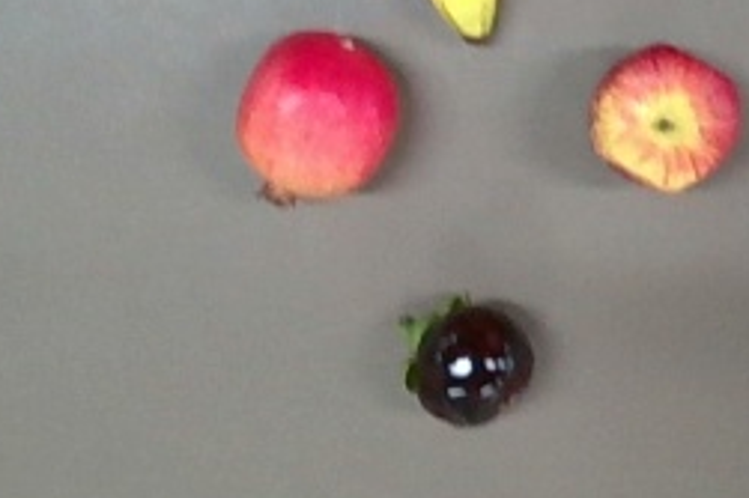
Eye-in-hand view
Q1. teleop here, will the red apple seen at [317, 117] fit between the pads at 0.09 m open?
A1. yes

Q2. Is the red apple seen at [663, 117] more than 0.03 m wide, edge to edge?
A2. yes

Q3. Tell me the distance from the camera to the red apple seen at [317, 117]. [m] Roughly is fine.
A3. 0.53

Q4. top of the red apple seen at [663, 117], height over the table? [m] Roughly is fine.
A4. 0.06

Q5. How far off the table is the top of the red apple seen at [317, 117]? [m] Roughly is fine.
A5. 0.07

